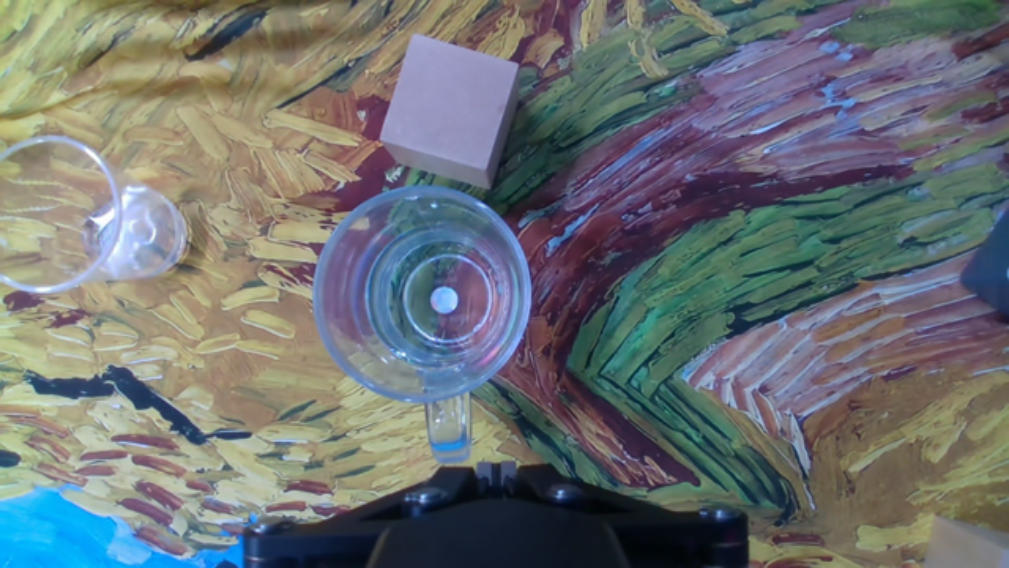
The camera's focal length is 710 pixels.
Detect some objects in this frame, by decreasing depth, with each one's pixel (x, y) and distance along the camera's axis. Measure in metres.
1. clear drinking glass: [68, 220], 0.432 m
2. clear drinking glass: [423, 294], 0.399 m
3. wooden block: [451, 111], 0.370 m

